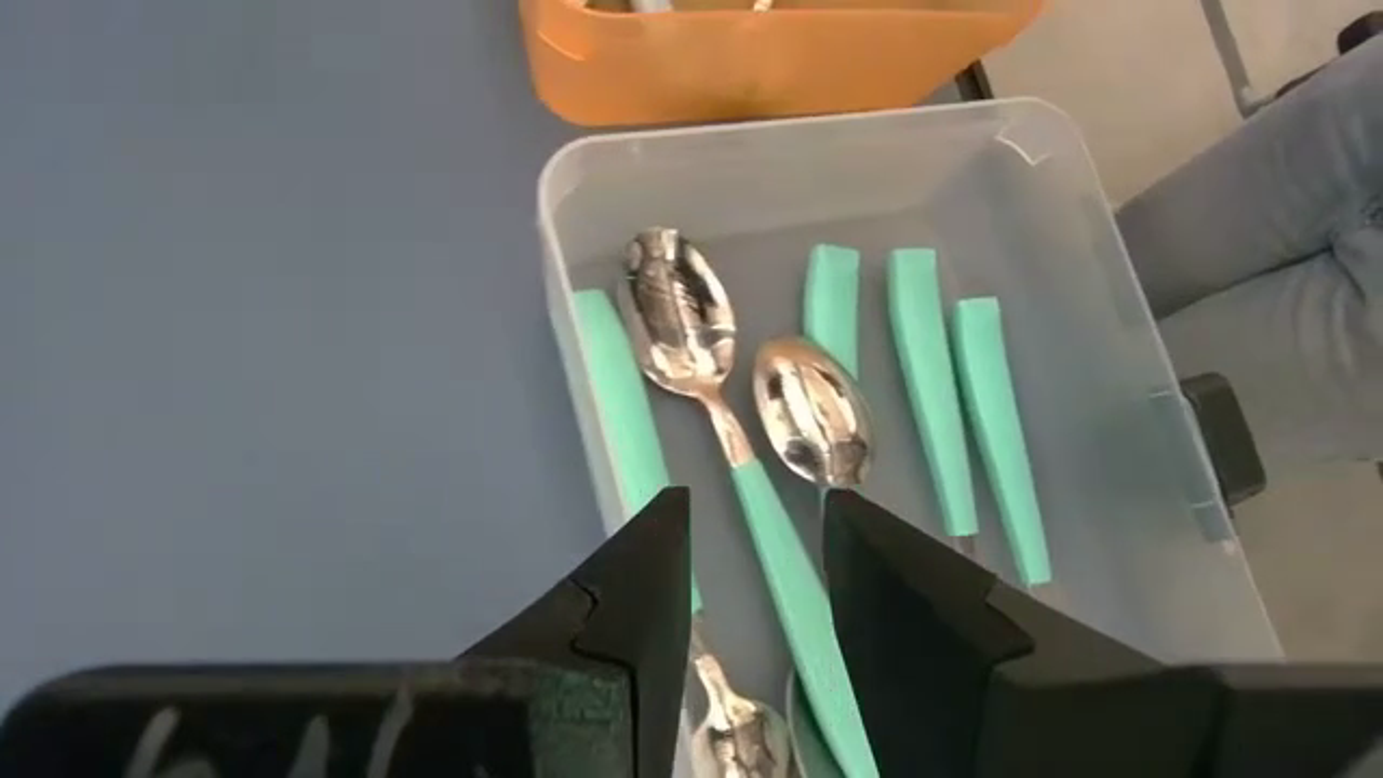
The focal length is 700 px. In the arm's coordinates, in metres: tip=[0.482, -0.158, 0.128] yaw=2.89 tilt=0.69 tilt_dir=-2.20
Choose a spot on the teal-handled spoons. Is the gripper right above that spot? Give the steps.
Teal-handled spoons: pixel (744, 467)
Going straight down, the gripper lands at: (619, 559)
Error right in the image ≈ 0.038 m
Error up in the image ≈ 0.029 m
Image right, in the arm's axes = (cos(yaw), sin(yaw)) = (cos(2.89), sin(2.89)) = (-0.969, 0.249)
Image up, in the arm's axes = (-sin(yaw), cos(yaw)) = (-0.249, -0.969)
Move = error right · image right + error up · image up = 0.038 · (-0.969, 0.249) + 0.029 · (-0.249, -0.969) = (-0.044, -0.019) m
Goal = tip + move = (0.482, -0.158) + (-0.044, -0.019) = (0.438, -0.177) m
Length of the move = √((-0.044)² + (-0.019)²) = 0.048 m
Lined up (within 0.02 m)? 0.048 ≥ 0.02, so no
